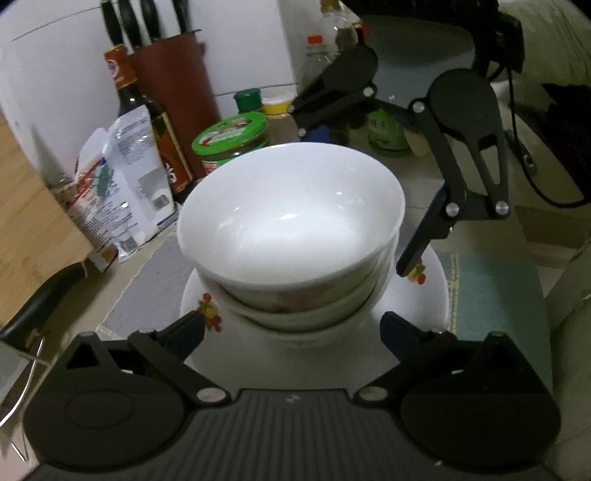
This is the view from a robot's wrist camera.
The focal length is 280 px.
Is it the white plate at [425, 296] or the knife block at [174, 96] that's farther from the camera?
the knife block
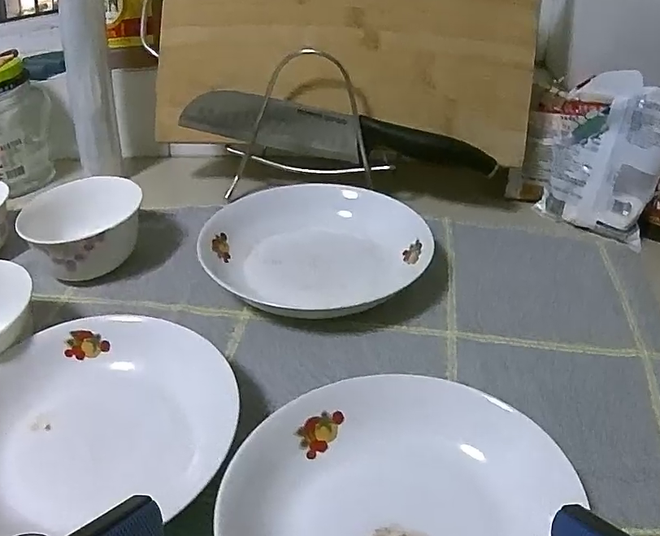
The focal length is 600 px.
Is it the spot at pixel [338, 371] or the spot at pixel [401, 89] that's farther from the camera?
the spot at pixel [401, 89]
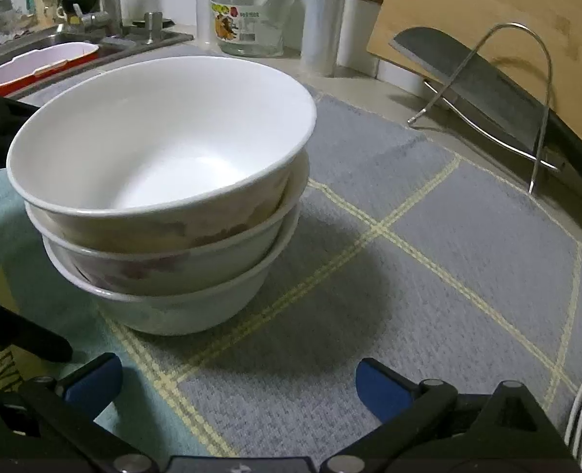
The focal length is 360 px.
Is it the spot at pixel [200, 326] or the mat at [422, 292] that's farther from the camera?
the mat at [422, 292]
